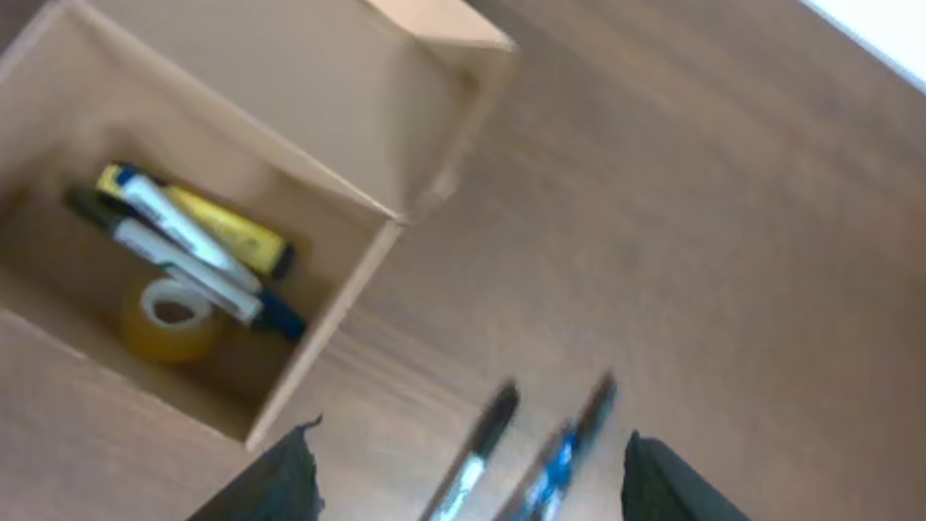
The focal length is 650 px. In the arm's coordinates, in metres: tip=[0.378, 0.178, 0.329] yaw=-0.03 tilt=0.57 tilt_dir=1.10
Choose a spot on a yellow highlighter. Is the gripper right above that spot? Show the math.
Yellow highlighter: at (253, 243)
Spot straight below the gripper: (336, 324)
Offset right in the picture ≈ -0.053 m
Offset up in the picture ≈ 0.050 m
Picture right, in the arm's axes = (cos(yaw), sin(yaw)) = (cos(-0.03), sin(-0.03)) = (1.000, -0.030)
Picture up, in the arm's axes = (-sin(yaw), cos(yaw)) = (0.030, 1.000)
Move = offset right · picture right + offset up · picture up = -0.053 · (1.000, -0.030) + 0.050 · (0.030, 1.000) = (-0.051, 0.052) m
Goal = tip + move = (0.378, 0.178) + (-0.051, 0.052) = (0.327, 0.230) m
Length of the move = √((-0.051)² + 0.052²) = 0.073 m
Lined up (within 0.02 m)? 0.073 ≥ 0.02, so no
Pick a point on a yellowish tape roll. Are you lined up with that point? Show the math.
Yellowish tape roll: at (173, 321)
Spot straight below the gripper: (336, 324)
Offset right in the picture ≈ -0.094 m
Offset up in the picture ≈ 0.003 m
Picture right, in the arm's axes = (cos(yaw), sin(yaw)) = (cos(-0.03), sin(-0.03)) = (1.000, -0.030)
Picture up, in the arm's axes = (-sin(yaw), cos(yaw)) = (0.030, 1.000)
Move = offset right · picture right + offset up · picture up = -0.094 · (1.000, -0.030) + 0.003 · (0.030, 1.000) = (-0.094, 0.006) m
Goal = tip + move = (0.378, 0.178) + (-0.094, 0.006) = (0.284, 0.184) m
Length of the move = √((-0.094)² + 0.006²) = 0.094 m
Lined up (within 0.02 m)? 0.094 ≥ 0.02, so no
